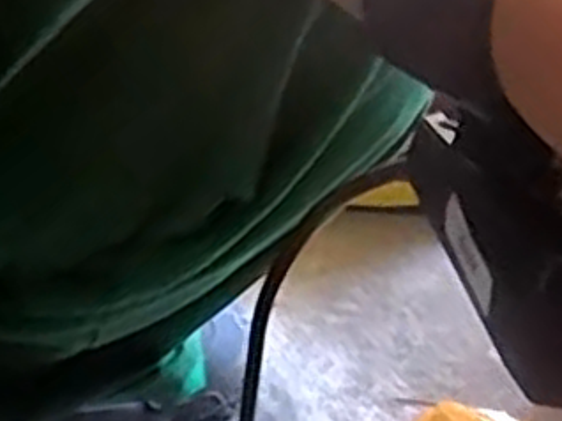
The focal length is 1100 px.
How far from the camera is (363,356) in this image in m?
0.64

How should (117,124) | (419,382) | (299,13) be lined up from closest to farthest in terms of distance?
1. (299,13)
2. (117,124)
3. (419,382)

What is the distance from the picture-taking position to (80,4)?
1.047 feet

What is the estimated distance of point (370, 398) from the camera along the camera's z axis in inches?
24.71

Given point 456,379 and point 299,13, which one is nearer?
point 299,13

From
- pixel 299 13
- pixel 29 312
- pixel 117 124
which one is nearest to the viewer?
pixel 299 13

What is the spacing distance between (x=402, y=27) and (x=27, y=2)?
0.549 ft

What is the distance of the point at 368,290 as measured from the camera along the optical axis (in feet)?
2.19

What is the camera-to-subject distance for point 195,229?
1.068 feet

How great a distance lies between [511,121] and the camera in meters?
0.18

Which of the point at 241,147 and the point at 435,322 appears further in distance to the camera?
the point at 435,322

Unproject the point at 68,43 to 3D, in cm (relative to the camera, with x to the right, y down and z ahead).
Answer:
(-6.2, -4.8, 32.3)

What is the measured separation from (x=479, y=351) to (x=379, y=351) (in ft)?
0.19

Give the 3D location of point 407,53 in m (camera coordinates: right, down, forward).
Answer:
(0.022, -0.027, 0.191)

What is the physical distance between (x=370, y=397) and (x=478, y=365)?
0.07 metres

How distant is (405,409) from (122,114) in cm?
34.8

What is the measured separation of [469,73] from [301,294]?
499 mm

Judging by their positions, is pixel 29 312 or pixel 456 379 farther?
pixel 456 379

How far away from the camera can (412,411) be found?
617mm

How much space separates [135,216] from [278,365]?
329 mm

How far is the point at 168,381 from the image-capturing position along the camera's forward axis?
48.7cm

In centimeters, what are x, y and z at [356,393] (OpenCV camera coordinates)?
(4.3, 10.6, 63.0)

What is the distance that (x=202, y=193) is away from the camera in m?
0.32
